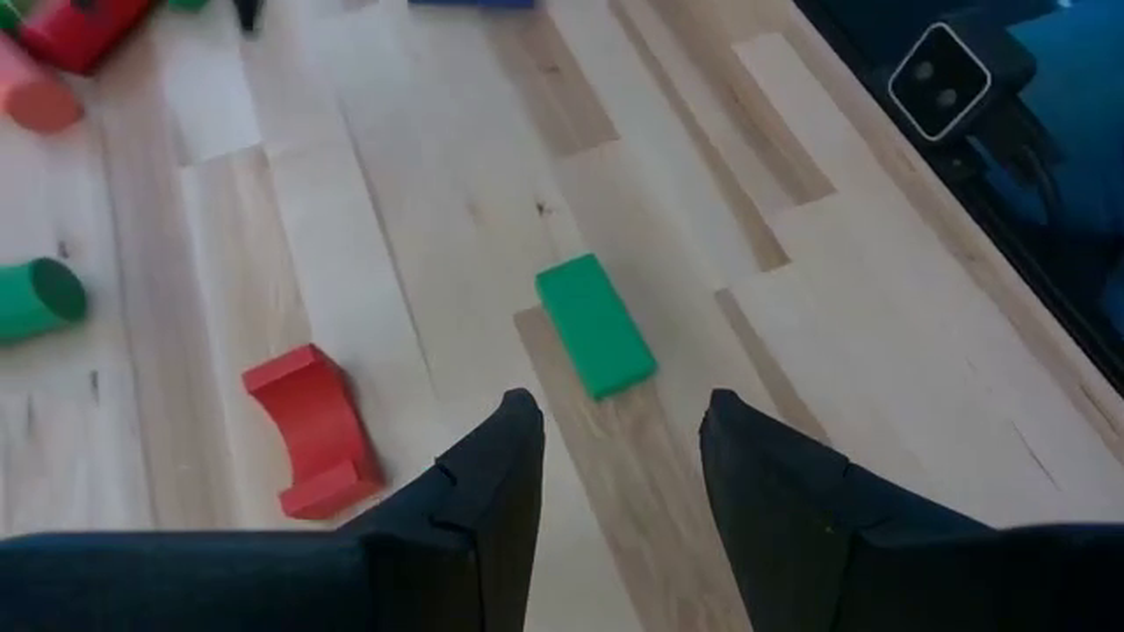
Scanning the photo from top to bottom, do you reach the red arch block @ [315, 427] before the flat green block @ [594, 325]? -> no
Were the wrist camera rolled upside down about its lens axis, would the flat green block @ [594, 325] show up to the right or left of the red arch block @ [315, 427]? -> left
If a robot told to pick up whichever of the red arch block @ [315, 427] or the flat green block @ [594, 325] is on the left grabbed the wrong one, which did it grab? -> the flat green block
